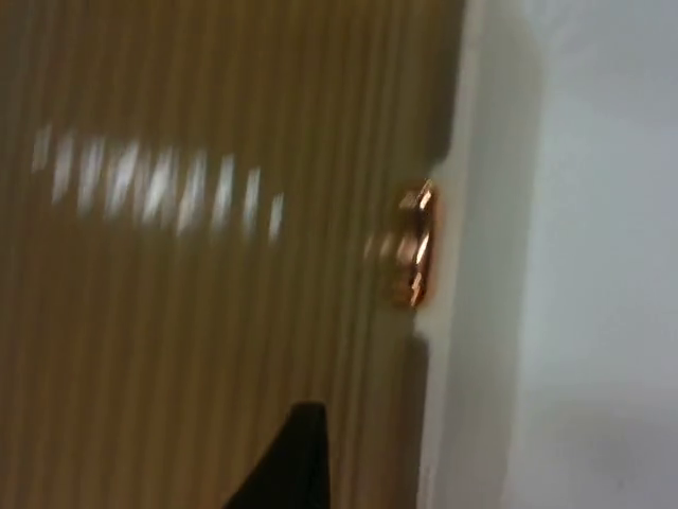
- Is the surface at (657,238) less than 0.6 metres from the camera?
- Yes
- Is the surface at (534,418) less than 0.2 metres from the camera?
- No
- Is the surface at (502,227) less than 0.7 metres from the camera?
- Yes
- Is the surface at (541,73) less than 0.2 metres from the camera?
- No
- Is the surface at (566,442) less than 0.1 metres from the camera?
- No
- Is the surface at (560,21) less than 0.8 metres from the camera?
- Yes
